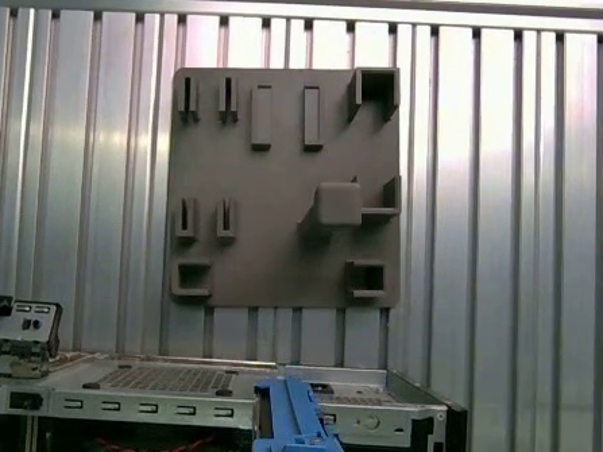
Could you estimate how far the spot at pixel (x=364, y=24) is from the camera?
52.1 centimeters

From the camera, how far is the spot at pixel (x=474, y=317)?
49.4 centimeters

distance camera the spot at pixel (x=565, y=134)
52.4 centimeters

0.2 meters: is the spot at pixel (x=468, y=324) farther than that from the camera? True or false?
true

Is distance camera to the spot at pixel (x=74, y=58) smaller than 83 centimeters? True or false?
true

